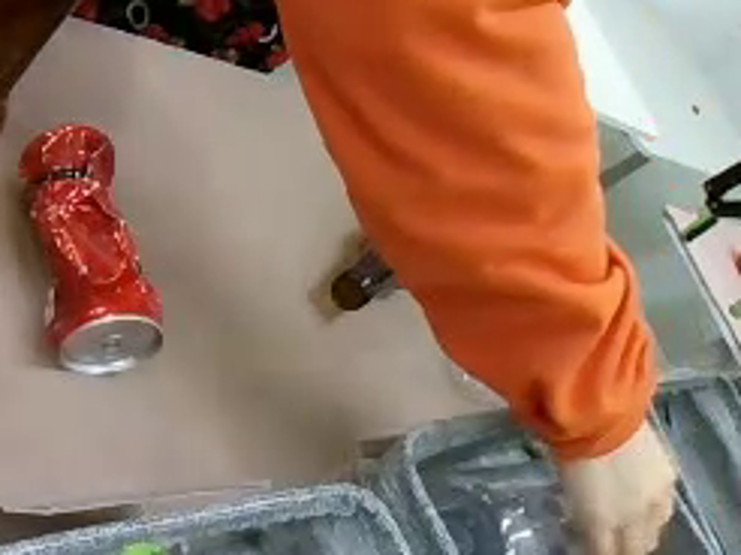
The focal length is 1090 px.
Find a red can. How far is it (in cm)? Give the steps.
Pixel: (82, 251)
Opposite edges: (72, 124), (110, 371)
Size in pixels = sqrt((110 - 72)^2 + (371 - 124)^2) = 250 px
Physical size ≈ 12.7 cm
Depth = focal length * physical size / size in pixels = 1090 * 12.7 / 250 = 55.4 cm
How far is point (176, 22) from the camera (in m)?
1.321
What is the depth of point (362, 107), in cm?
48.2
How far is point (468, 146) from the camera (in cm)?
48.0
